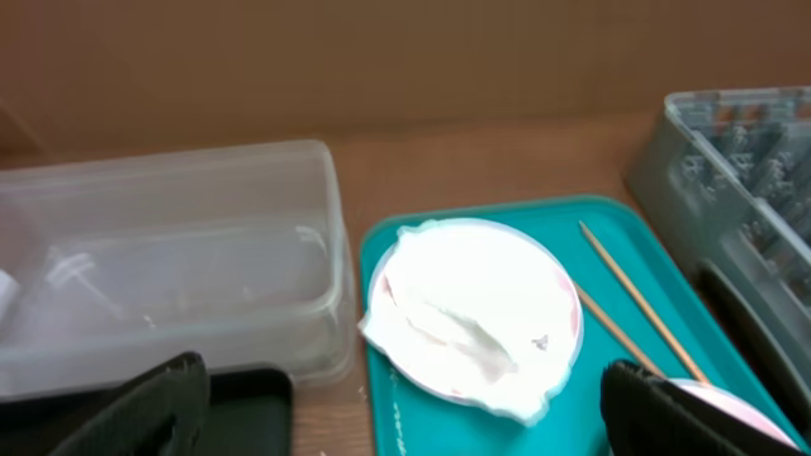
How far does the hand have to reach forward to get level with the teal tray at pixel 426,426, in cm? No need to be exact. 15 centimeters
Where's the teal tray at pixel 426,426 relative to the claw, left or right? Right
In the gripper frame, where vertically is the teal tray at pixel 426,426 compared with the gripper's line of pointing, in cm? No need to be exact. Down: 20 centimeters
